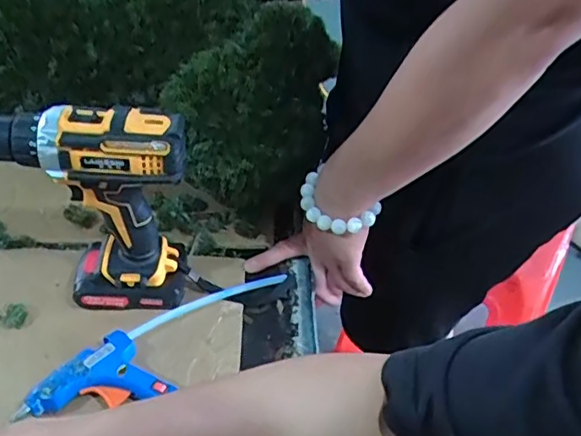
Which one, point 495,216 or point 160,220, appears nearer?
point 495,216

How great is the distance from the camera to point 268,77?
631 millimetres

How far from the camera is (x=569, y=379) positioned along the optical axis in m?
0.277

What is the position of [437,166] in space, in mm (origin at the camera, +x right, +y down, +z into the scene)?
(130, -45, 519)

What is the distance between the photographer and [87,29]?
693mm

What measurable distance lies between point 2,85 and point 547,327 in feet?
2.109

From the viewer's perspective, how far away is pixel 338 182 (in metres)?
0.626

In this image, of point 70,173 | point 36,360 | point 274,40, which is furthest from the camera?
point 274,40

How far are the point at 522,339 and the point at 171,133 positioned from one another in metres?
0.307

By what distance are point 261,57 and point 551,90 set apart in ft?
0.960

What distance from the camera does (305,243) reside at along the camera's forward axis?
647mm

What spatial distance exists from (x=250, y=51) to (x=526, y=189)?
31.9 centimetres

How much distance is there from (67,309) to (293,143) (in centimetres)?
30.2

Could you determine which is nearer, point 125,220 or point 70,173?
point 70,173

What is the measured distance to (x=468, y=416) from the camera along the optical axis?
31.3 centimetres

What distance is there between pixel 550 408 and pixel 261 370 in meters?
0.157

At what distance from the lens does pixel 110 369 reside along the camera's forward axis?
50.6 cm

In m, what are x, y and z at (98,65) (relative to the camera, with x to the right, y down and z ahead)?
(-0.239, -0.190, 0.709)

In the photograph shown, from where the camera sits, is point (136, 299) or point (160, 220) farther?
point (160, 220)

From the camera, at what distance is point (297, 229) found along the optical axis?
0.681 m

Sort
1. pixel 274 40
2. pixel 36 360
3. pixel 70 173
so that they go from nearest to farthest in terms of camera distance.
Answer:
pixel 70 173, pixel 36 360, pixel 274 40

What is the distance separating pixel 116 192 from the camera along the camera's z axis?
1.683ft

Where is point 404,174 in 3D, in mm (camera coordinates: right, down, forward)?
(110, -42, 567)
